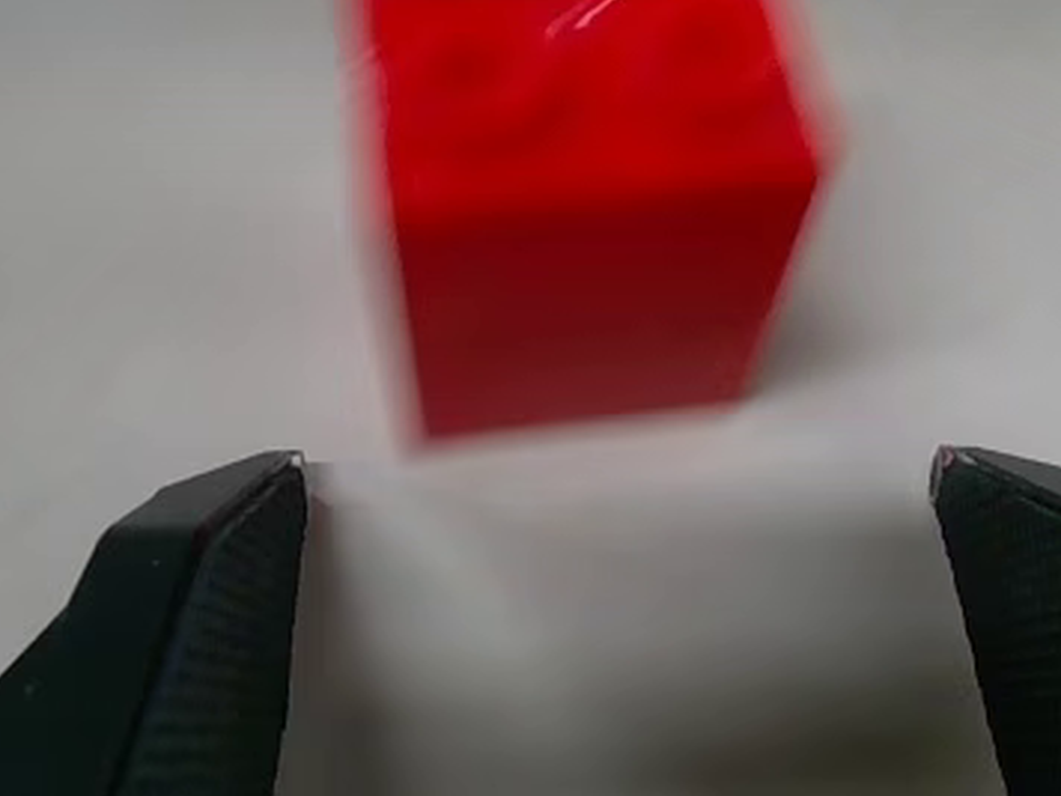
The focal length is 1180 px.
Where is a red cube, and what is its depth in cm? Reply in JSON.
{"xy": [594, 114], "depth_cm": 8.0}
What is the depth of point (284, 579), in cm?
9.0
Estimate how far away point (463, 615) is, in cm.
10.0
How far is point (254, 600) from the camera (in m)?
0.082
